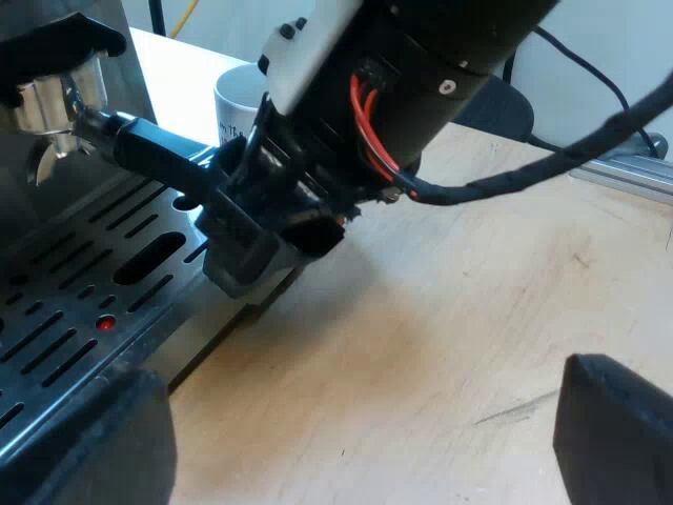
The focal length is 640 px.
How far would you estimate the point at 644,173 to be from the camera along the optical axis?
22.49 inches

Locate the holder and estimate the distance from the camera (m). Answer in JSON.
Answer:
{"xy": [51, 105], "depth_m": 0.317}

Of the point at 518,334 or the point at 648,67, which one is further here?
the point at 648,67

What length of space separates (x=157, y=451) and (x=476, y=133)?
0.591m

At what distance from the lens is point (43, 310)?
1.200 ft

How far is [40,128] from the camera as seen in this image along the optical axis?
0.324m

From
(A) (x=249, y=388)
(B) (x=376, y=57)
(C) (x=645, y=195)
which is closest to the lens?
(B) (x=376, y=57)

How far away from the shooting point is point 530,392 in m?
0.409

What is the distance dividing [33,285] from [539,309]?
13.31 inches

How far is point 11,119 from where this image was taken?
0.318 meters

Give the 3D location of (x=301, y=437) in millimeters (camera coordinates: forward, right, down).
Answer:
(377, -26, 99)

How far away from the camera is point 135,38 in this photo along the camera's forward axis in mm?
780

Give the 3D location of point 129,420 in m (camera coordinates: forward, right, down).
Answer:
(0.100, -0.033, 0.024)

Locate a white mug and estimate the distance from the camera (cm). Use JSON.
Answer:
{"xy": [237, 95], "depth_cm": 52.6}

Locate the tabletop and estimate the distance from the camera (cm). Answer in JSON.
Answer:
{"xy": [421, 347], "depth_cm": 43.3}

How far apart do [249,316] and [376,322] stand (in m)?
0.090

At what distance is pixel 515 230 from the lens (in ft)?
1.752

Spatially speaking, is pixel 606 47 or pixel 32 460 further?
pixel 606 47

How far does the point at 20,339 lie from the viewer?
349mm

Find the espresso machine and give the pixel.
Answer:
(131, 53)

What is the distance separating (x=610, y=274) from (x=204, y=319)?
0.313m
